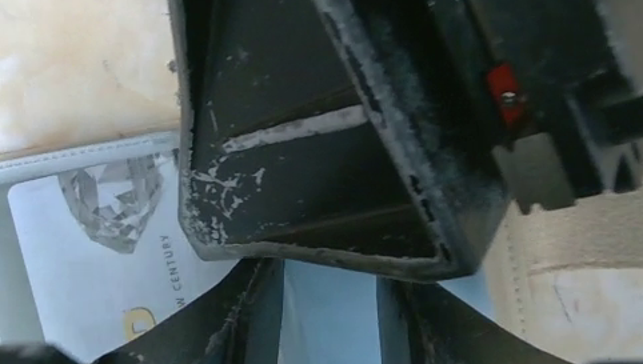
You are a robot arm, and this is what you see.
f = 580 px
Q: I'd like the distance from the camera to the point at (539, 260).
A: About 6.4 inches.
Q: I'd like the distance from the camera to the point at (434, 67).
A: About 2.8 inches.
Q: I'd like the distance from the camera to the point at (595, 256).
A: About 6.3 inches.
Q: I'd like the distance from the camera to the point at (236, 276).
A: About 4.3 inches.
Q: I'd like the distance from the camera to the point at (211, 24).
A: About 3.9 inches.
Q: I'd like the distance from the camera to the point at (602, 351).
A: About 6.4 inches.
